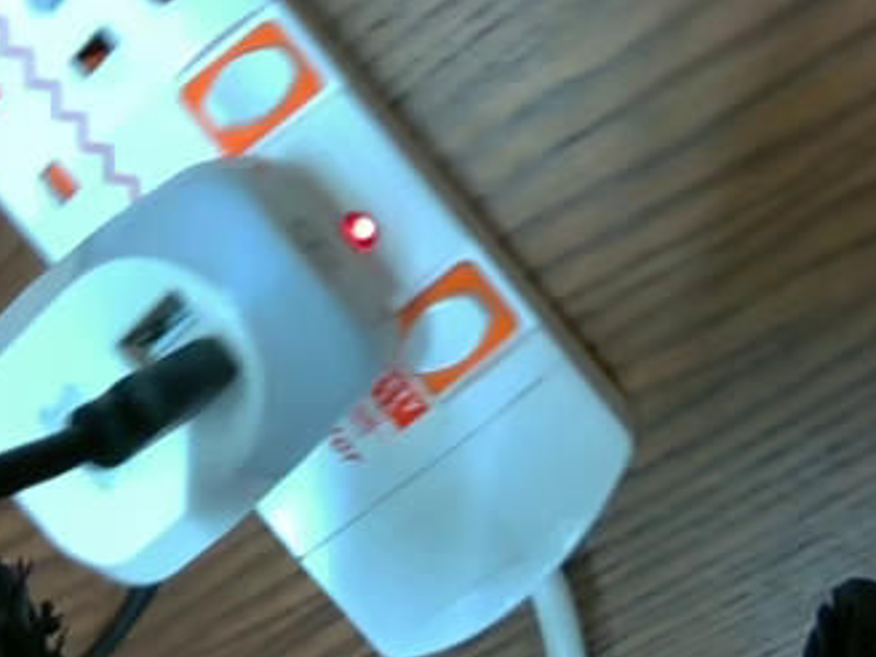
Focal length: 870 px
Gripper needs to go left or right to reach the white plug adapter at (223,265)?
From what I can see, left.
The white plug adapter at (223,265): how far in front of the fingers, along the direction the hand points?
I'd say 1.6 inches.
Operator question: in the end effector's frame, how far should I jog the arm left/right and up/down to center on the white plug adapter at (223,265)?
Go 1.2 inches left and 1.0 inches up.
